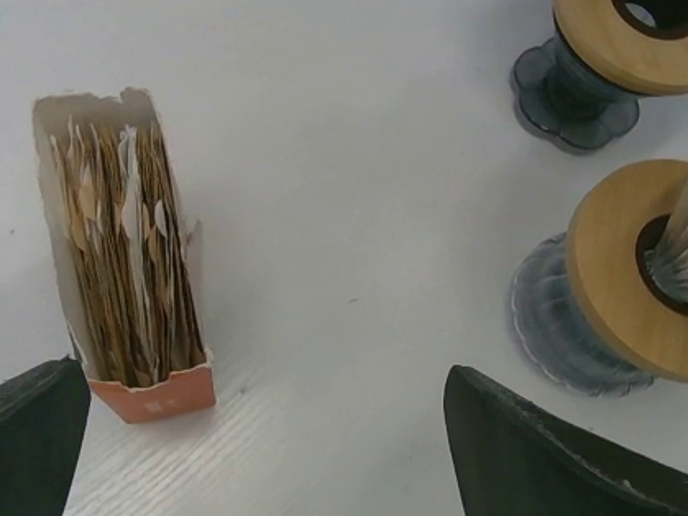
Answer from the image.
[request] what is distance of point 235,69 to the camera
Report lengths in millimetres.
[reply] 464 millimetres
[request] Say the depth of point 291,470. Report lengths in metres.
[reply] 0.369 metres
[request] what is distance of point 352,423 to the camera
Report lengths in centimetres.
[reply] 38.6 centimetres
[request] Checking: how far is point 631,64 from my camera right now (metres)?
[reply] 0.396 metres
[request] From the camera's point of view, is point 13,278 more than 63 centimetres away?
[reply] nope
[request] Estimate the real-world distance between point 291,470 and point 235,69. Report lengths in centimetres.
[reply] 28.0 centimetres
